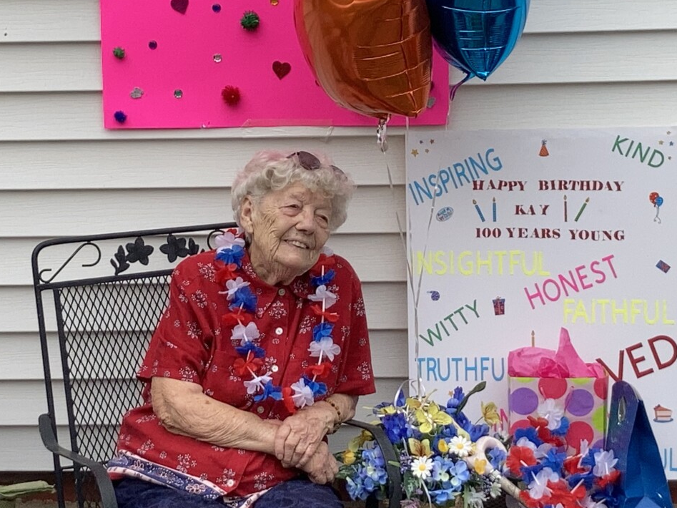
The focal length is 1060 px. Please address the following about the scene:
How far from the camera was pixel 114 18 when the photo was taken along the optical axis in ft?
10.1

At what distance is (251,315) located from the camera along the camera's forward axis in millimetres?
2719

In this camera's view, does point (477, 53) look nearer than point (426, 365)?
Yes

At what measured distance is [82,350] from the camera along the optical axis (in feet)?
10.2

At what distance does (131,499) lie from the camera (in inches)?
103

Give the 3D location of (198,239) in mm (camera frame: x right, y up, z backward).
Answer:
(-417, 44, -3154)

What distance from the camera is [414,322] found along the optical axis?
3.09 m

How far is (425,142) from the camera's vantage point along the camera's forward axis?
3074 millimetres

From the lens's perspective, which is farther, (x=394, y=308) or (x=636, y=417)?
(x=394, y=308)

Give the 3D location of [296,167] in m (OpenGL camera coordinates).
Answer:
(-0.11, 0.22, -2.72)

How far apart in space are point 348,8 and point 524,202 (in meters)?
0.89

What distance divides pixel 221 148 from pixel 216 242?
435 millimetres

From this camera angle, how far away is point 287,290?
2.78m

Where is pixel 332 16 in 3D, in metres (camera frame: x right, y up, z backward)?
(-0.01, 0.56, -2.51)

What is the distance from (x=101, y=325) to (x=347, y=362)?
0.77 metres

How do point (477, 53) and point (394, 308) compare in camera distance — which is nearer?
point (477, 53)

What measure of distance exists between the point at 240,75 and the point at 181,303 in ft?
2.47

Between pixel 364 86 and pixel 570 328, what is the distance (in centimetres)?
100

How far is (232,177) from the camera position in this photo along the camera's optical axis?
123 inches

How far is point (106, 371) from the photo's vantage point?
313cm

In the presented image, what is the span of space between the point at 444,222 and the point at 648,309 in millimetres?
635
